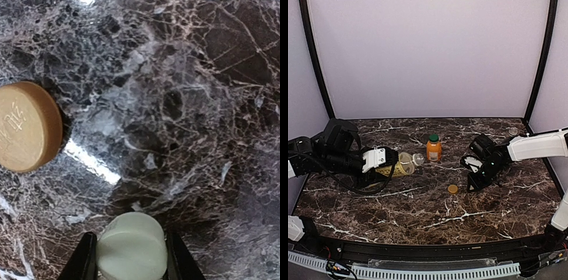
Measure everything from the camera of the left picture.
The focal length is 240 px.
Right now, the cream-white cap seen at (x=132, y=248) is 0.014 m from the gripper tips.
